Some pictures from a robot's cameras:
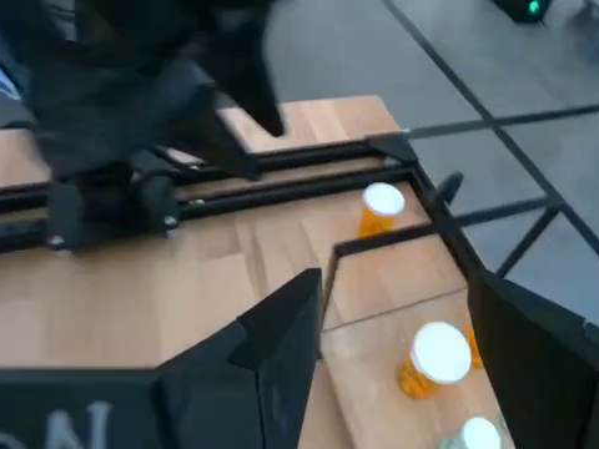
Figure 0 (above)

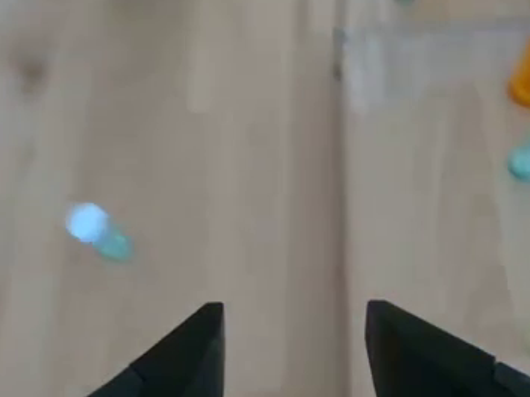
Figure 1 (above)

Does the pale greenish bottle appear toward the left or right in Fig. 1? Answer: left
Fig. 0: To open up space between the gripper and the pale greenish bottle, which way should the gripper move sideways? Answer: left
